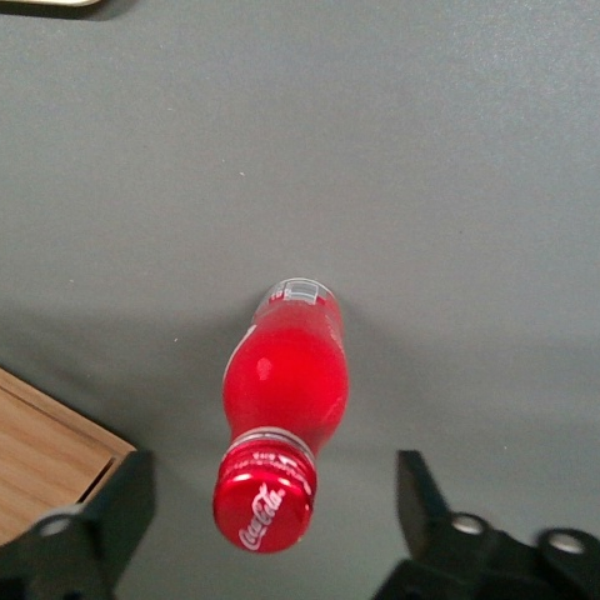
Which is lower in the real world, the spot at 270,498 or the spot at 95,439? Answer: the spot at 95,439
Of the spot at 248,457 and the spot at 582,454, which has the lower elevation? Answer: the spot at 582,454
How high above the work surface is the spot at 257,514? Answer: approximately 182 millimeters
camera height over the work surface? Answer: approximately 288 millimeters
